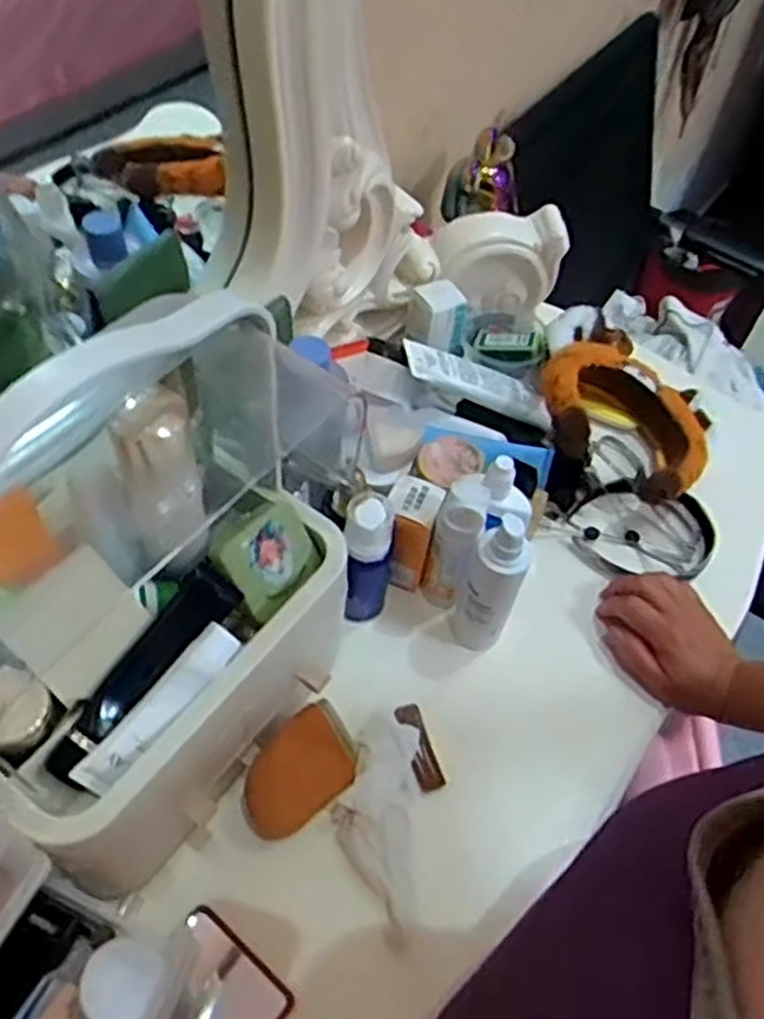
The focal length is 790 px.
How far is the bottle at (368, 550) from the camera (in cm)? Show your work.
Edges: (368, 492), (368, 621)
Actual size ≈ 10.3 cm
Size in the image = 621 − 492 = 129 px
Distance = focal length × actual size ÷ size in the image = 790 × 10.3 ÷ 129 = 63.1 cm
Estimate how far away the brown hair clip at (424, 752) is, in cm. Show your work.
Edges: (403, 705), (435, 791)
Actual size ≈ 7.1 cm
Size in the image = √((435 − 403)² + (791 − 705)²) = 92 px
Distance = focal length × actual size ÷ size in the image = 790 × 7.1 ÷ 92 = 61.0 cm
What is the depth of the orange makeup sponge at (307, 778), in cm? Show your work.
Edges: (245, 815), (347, 730)
Actual size ≈ 9.6 cm
Size in the image = √((347 − 245)² + (815 − 730)²) = 133 px
Distance = focal length × actual size ÷ size in the image = 790 × 9.6 ÷ 133 = 57.0 cm
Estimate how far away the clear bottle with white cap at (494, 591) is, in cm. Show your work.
Edges: (519, 518), (465, 648)
Actual size ≈ 11.2 cm
Size in the image = √((519 − 465)² + (648 − 518)²) = 141 px
Distance = focal length × actual size ÷ size in the image = 790 × 11.2 ÷ 141 = 62.8 cm
